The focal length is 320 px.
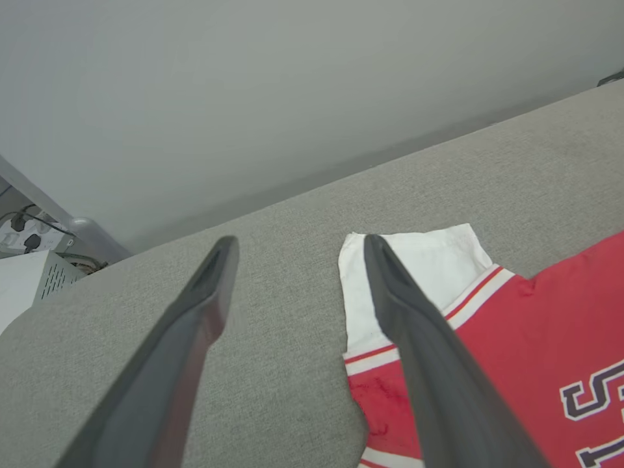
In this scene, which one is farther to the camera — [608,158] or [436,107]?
[436,107]

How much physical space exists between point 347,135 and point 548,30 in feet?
1.213

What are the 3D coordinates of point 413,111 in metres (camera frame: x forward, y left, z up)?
(0.572, -0.181, 0.221)

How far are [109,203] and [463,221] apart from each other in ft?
1.767

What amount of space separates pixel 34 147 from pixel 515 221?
23.61 inches

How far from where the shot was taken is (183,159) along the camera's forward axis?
49.6 cm

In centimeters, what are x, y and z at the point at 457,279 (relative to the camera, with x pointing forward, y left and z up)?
(29.1, -12.9, -4.0)

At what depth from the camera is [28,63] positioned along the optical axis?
1.035 feet

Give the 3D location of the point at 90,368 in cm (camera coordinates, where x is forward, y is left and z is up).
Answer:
(27.5, 20.4, -12.4)

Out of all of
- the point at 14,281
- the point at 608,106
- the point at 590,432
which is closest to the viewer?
the point at 590,432

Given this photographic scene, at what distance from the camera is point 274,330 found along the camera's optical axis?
11.01 inches

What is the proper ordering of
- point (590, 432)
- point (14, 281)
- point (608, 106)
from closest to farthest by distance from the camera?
point (590, 432) < point (608, 106) < point (14, 281)

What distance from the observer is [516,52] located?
541 mm

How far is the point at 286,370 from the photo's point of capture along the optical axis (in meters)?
0.260

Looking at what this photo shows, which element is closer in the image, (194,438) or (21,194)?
(194,438)

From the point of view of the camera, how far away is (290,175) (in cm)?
60.6

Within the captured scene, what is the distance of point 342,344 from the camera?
26.9cm

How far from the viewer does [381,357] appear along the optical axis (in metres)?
0.257

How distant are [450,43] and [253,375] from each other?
53.3 cm

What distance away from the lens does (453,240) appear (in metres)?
0.316

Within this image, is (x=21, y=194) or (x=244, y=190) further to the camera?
(x=21, y=194)

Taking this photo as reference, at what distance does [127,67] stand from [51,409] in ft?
1.226

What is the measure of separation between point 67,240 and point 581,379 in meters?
1.004
